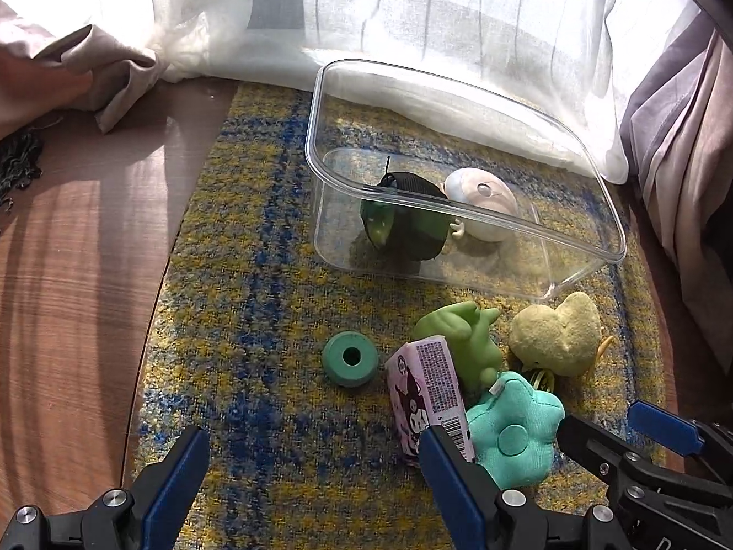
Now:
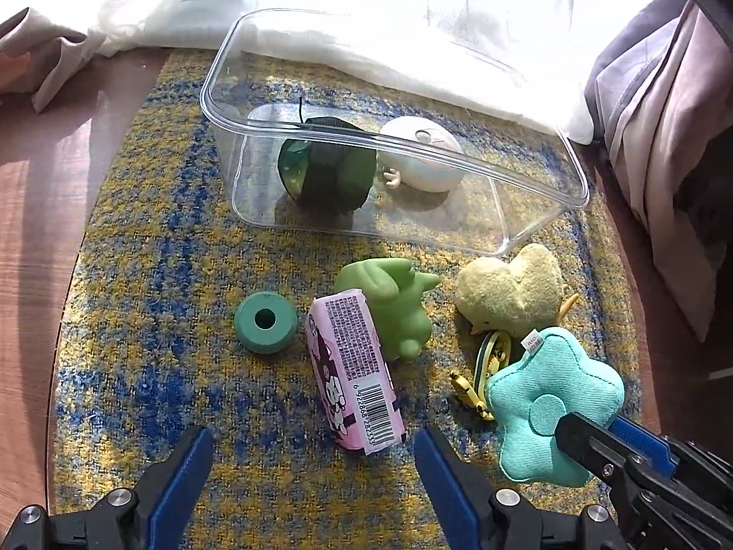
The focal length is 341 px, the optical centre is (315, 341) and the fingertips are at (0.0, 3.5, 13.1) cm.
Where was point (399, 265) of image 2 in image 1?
[467, 311]
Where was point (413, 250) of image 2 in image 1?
[474, 296]
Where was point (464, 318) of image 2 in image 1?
[516, 358]
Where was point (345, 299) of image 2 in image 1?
[432, 344]
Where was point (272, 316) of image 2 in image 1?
[358, 354]
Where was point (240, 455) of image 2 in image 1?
[322, 476]
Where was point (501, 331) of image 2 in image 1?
[547, 369]
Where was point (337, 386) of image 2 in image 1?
[423, 418]
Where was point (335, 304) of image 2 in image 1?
[424, 348]
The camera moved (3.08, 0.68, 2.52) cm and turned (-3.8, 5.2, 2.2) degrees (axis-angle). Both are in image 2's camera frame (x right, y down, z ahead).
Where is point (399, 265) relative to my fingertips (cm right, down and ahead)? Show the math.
Same point in image 1: (467, 311)
Lens distortion: too large to triangulate
Depth ≈ 17.1 cm
Right of the camera ≈ 4.4 cm
Down from the camera ≈ -4.0 cm
From the fingertips = (right, down, depth) − fingertips = (4.4, -4.0, 17.1) − (0.0, 3.5, 13.1) = (4.4, -7.5, 4.0) cm
Between the fingers? no
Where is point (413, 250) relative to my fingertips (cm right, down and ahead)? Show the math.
Same point in image 1: (474, 296)
Lens distortion: too large to triangulate
Depth ≈ 22.2 cm
Right of the camera ≈ 6.7 cm
Down from the camera ≈ -6.2 cm
From the fingertips = (right, down, depth) − fingertips = (6.7, -6.2, 22.2) − (0.0, 3.5, 13.1) = (6.7, -9.7, 9.1) cm
Between the fingers? no
